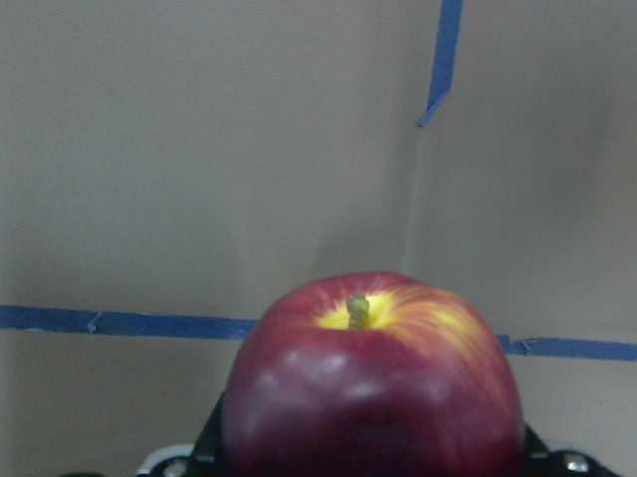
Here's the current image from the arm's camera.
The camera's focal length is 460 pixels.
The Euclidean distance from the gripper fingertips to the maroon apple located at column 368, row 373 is 4.2 cm.
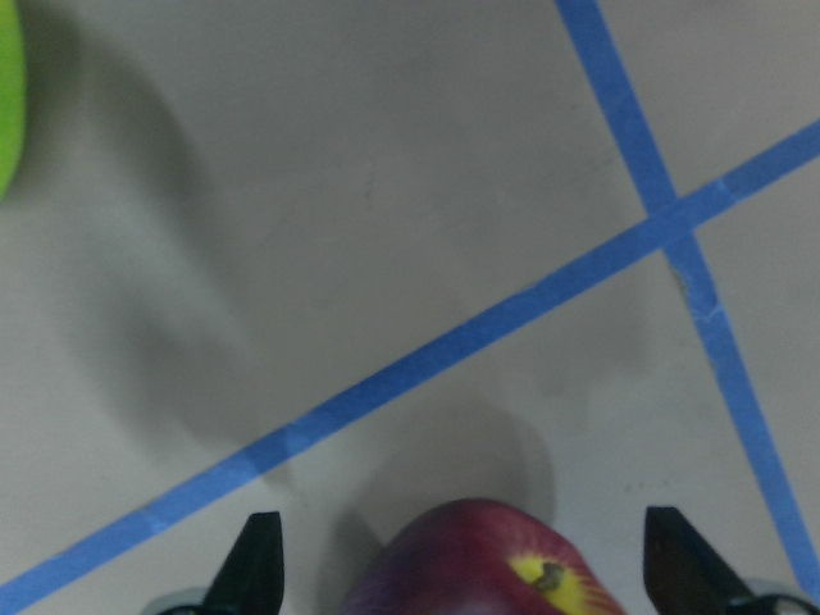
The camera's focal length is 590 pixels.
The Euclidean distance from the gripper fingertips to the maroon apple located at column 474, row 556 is 1.0 cm.
